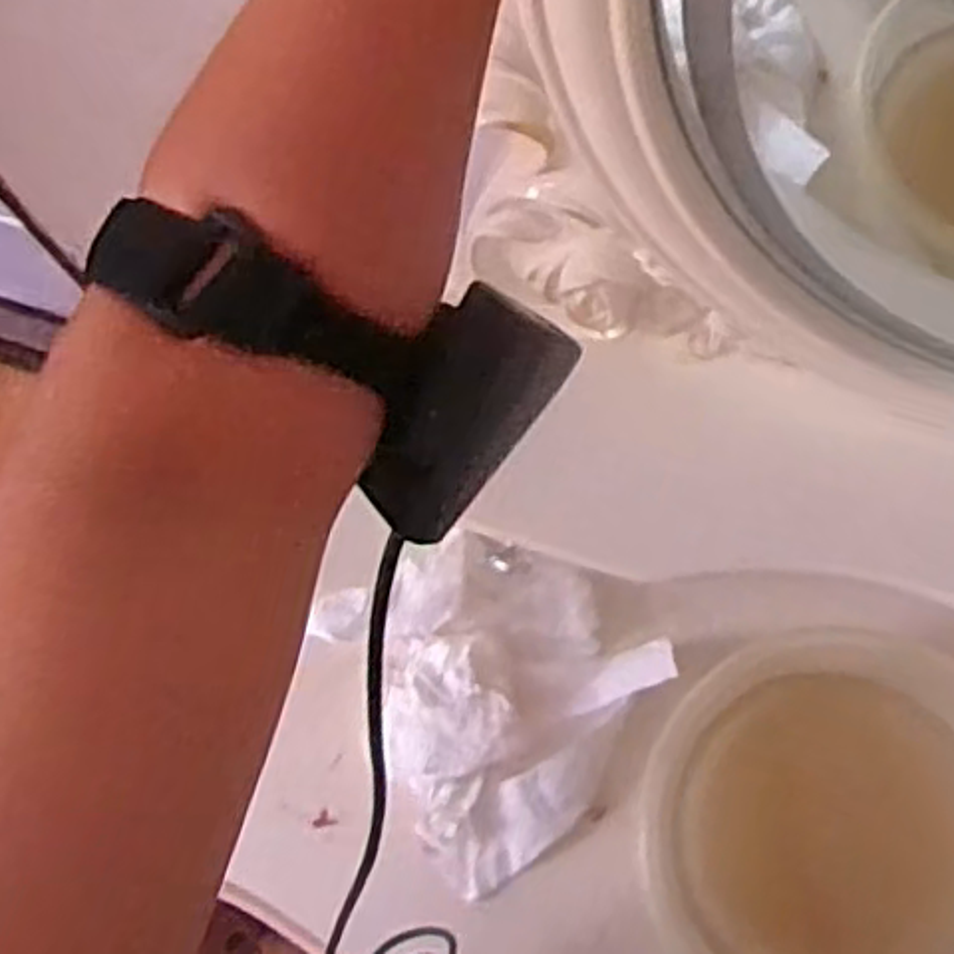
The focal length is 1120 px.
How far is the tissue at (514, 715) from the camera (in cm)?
76.3
